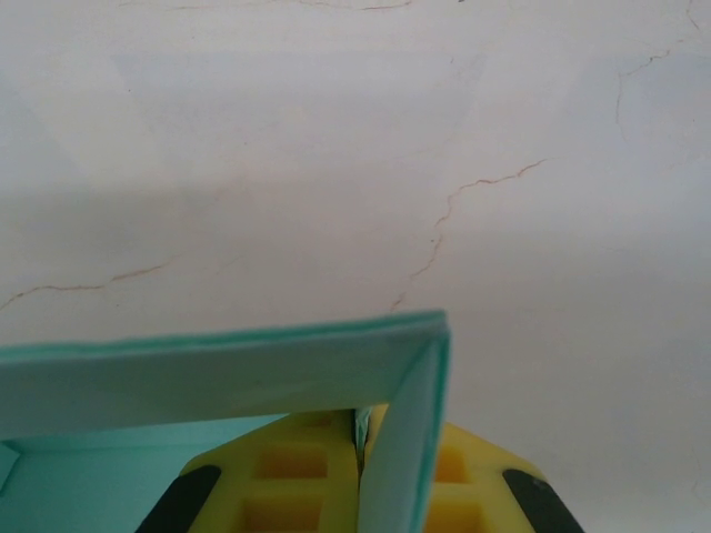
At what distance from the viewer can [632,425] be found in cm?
20.6

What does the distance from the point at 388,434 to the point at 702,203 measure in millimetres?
295

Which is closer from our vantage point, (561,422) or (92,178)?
(561,422)

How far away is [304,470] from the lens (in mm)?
71

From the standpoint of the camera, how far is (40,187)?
0.24 metres

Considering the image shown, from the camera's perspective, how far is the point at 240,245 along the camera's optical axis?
0.23m

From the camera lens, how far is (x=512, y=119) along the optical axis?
28.8 centimetres

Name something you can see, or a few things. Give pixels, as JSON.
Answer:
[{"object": "paper box", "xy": [222, 372]}]

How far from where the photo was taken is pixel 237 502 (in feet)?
0.18

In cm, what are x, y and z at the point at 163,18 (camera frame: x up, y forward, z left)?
(17.7, 30.8, 13.5)

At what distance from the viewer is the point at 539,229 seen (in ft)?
0.82

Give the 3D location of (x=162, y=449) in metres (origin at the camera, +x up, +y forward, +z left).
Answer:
(-0.073, 0.173, 0.076)

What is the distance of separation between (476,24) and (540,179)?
0.14m

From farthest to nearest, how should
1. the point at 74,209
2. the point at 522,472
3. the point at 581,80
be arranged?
1. the point at 581,80
2. the point at 74,209
3. the point at 522,472

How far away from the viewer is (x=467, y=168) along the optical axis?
0.27 meters

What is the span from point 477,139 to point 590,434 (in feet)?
0.59

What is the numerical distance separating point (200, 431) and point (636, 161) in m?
0.30

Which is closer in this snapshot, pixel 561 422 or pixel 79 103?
pixel 561 422
